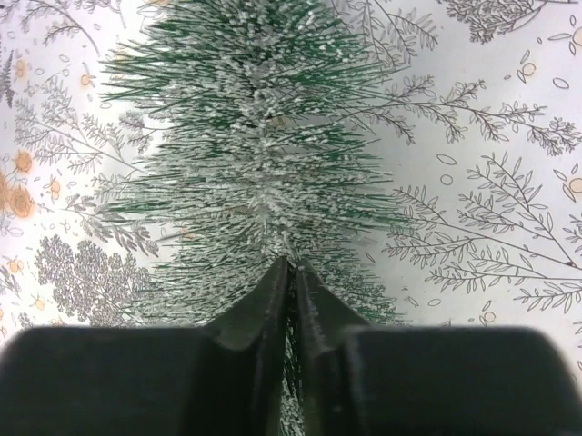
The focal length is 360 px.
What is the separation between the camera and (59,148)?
0.306 meters

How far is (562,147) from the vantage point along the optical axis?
0.180 meters

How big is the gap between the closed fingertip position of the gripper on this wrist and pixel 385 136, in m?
0.107

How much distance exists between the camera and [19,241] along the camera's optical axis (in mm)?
341

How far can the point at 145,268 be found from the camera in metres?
0.288

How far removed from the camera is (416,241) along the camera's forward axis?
211 mm

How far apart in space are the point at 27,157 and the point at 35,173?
0.64 inches

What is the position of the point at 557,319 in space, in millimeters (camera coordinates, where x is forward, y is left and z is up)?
(190, -142, -53)

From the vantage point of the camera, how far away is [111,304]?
0.308m

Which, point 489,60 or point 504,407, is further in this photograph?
point 489,60

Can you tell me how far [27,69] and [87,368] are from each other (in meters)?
0.378

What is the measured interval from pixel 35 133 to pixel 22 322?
0.191 metres

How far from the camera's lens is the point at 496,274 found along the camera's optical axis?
0.198 m

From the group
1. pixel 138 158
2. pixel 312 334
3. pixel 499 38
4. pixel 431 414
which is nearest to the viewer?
pixel 431 414

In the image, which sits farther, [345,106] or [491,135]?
[345,106]

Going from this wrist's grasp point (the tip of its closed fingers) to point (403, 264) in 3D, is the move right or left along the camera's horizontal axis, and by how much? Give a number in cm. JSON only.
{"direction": "right", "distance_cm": 6.8}

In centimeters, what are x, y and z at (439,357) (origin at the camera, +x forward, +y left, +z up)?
(3.2, -1.3, -1.2)

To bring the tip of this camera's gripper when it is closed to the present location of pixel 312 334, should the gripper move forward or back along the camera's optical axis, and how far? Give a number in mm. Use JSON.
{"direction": "back", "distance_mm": 74}

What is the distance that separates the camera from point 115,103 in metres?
0.277

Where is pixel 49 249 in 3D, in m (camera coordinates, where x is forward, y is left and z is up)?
(0.327, 0.227, -0.025)

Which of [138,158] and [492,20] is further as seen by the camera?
[138,158]

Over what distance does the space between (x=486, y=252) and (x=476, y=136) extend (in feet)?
0.213

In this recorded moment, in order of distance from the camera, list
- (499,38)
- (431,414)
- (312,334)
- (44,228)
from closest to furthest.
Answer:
1. (431,414)
2. (312,334)
3. (499,38)
4. (44,228)

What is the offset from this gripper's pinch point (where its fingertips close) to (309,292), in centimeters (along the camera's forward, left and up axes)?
(-4.5, -0.6, -0.1)

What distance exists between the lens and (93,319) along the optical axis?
1.045 ft

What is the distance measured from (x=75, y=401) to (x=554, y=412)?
0.040m

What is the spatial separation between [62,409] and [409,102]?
210 millimetres
